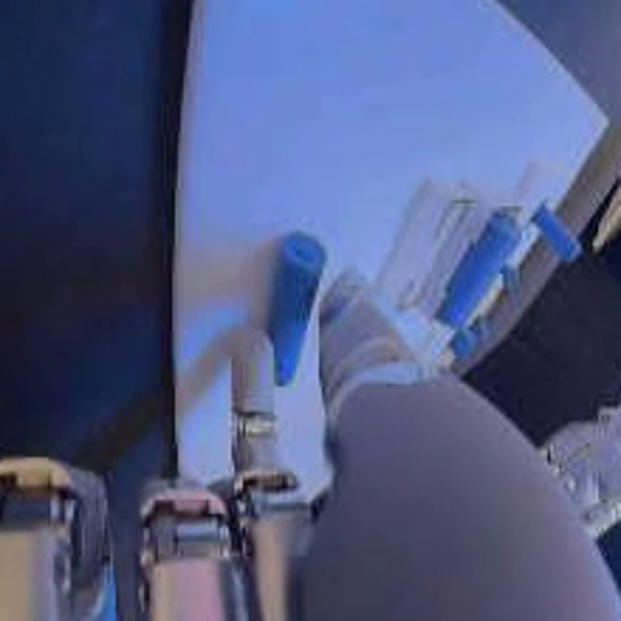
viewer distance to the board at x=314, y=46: 9.3 centimeters
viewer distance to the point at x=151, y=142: 8.2 centimeters
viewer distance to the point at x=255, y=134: 9.7 centimeters
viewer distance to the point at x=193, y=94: 8.0 centimeters
